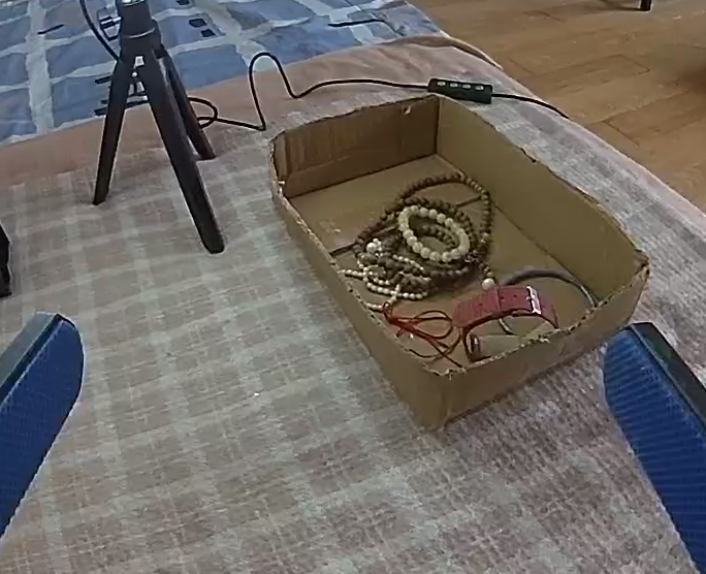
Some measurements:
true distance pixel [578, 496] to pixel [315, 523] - 14 centimeters
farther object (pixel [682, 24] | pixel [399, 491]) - Pixel [682, 24]
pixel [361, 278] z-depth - 46 centimeters
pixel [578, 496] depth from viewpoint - 33 centimeters
